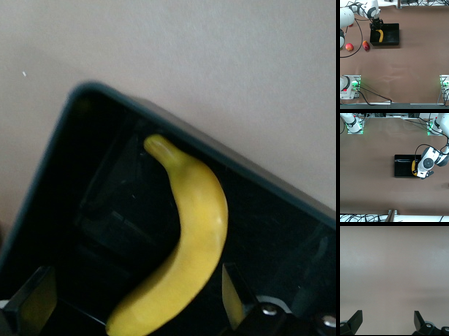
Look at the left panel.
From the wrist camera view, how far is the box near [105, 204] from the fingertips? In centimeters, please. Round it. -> 10
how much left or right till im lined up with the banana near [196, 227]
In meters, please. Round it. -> 0.04 to the right
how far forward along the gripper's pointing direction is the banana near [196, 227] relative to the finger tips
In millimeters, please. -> 46
